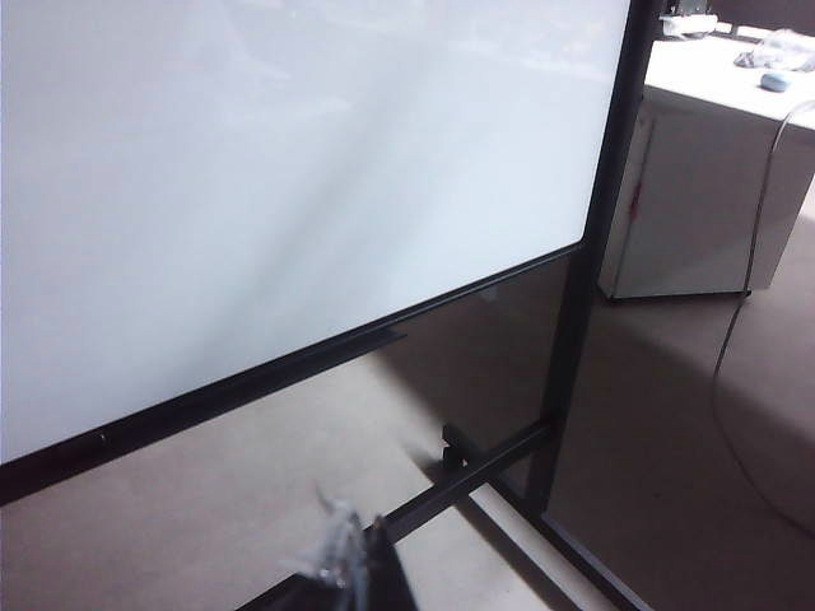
Question: Which side would I find the whiteboard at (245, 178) on relative to my fingers, left or right? Format: JSON
Answer: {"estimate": "left"}

Question: How far to go forward till I'm level with the whiteboard (centimetres)? Format: JSON
Answer: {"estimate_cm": 35.8}

